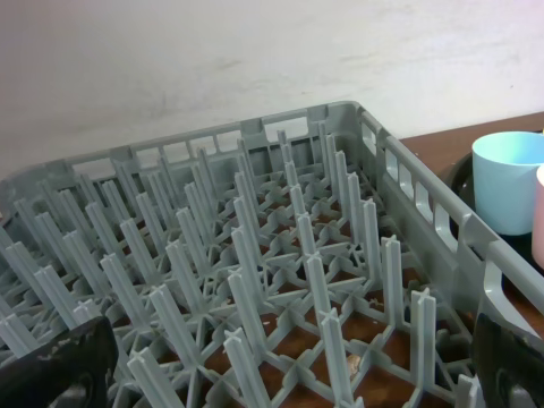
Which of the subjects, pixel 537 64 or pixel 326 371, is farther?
pixel 537 64

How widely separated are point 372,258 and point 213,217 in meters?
0.224

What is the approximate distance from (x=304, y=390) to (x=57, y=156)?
1.849 feet

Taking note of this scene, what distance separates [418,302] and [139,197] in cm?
31.1

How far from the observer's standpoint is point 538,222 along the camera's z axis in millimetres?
284

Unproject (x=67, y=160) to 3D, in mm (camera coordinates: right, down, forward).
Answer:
(-289, -62, 539)

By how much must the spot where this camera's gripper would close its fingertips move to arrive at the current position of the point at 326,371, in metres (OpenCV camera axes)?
(0.034, 0.086, 0.165)

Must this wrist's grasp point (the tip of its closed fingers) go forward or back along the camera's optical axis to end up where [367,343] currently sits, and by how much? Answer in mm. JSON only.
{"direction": "forward", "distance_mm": 169}

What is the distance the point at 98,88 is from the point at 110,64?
0.044 metres

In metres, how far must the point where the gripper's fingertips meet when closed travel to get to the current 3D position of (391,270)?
0.178

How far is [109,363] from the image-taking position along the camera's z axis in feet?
0.310

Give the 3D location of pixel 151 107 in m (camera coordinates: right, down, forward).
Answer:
(-0.187, -0.151, 0.588)

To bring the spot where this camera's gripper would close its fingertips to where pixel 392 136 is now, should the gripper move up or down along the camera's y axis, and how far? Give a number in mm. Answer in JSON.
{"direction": "up", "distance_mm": 103}

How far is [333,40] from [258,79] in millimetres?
127

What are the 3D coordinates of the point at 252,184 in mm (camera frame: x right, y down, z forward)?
(-26, -27, 510)

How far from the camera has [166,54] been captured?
554 millimetres

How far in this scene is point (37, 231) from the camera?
1.550ft

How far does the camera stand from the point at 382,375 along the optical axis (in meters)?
0.249

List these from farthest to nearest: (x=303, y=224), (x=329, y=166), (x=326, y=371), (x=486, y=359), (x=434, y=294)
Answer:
(x=329, y=166) → (x=303, y=224) → (x=434, y=294) → (x=326, y=371) → (x=486, y=359)

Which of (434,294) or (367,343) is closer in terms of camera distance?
(367,343)

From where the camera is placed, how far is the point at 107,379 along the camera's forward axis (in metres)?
0.093

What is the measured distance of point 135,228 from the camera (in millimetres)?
367

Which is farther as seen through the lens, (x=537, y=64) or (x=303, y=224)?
(x=537, y=64)

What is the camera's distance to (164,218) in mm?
467

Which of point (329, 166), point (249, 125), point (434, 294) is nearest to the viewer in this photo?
point (434, 294)

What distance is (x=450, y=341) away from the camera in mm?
256

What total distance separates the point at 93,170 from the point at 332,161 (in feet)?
1.139
